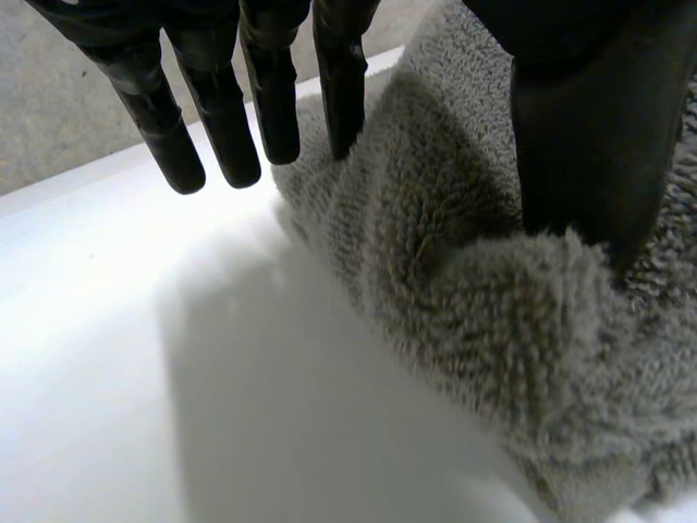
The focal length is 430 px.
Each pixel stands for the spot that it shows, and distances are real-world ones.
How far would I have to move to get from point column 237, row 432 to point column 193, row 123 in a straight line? roughly 0.504 metres
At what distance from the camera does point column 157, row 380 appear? Looks like 0.263 metres.
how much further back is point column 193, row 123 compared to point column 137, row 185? 0.157 metres farther.
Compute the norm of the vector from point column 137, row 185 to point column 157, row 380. It's about 0.266 metres.
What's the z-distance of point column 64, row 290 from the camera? It's roughly 0.334 metres from the lens.
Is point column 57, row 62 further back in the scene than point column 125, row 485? yes
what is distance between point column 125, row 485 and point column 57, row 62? 0.526 metres or so.
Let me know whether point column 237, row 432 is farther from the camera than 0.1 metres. yes
